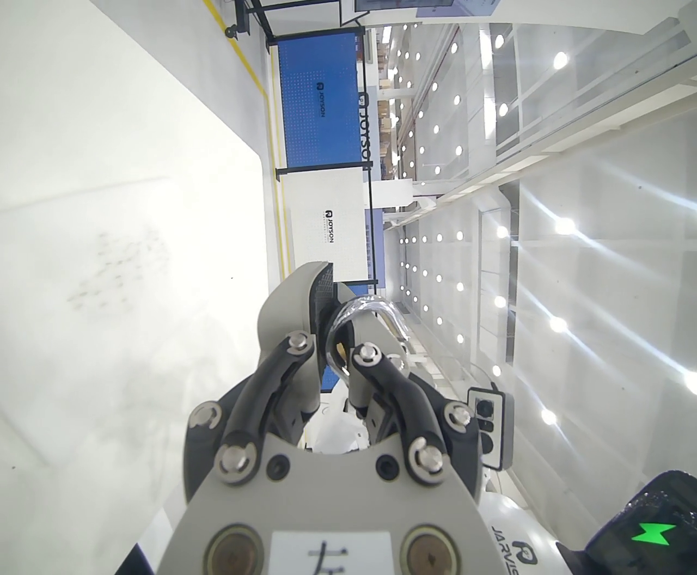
Operator: From the camera's point of view, which is nearer: the point at <393, 166> or the point at <89, 31>? Answer in JSON.
Robot: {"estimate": "point at <89, 31>"}
Operator: From the camera's point of view, which is nearer: the point at <73, 224> or the point at <301, 32>? Answer in JSON.
Robot: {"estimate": "point at <73, 224>"}
Operator: From the camera's point of view, which is nearer: the point at <502, 76> or the point at <190, 42>? Answer in JSON.
Robot: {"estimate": "point at <190, 42>"}
Operator: Can you tell how far the point at <439, 155> is from the camera, in metres? Answer in JSON.
Robot: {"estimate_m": 8.91}
Operator: Quick check: how far is the point at <301, 32> from the point at <439, 155>, in metres? Answer in JSON.
Robot: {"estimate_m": 7.37}
Operator: distance the point at <73, 224> and the point at <393, 166>
I need it in metres. Answer in JSON.
Robot: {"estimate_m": 11.20}
